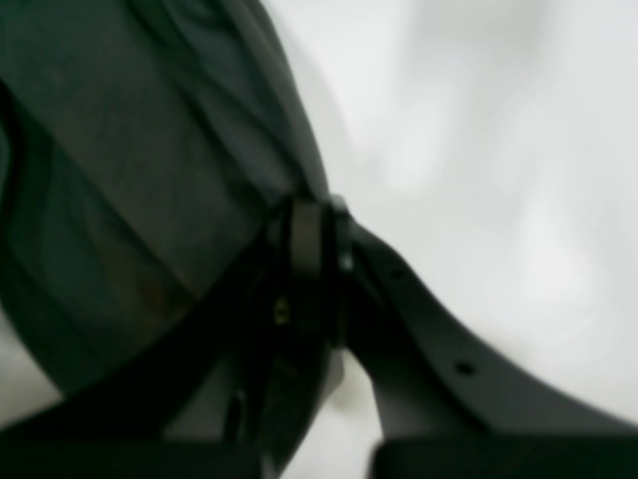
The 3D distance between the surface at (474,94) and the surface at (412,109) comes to 2.5 centimetres.
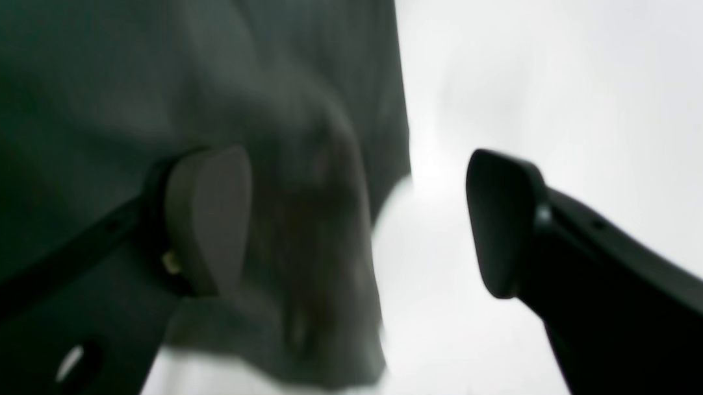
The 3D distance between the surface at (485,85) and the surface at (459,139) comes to 3.9 centimetres.
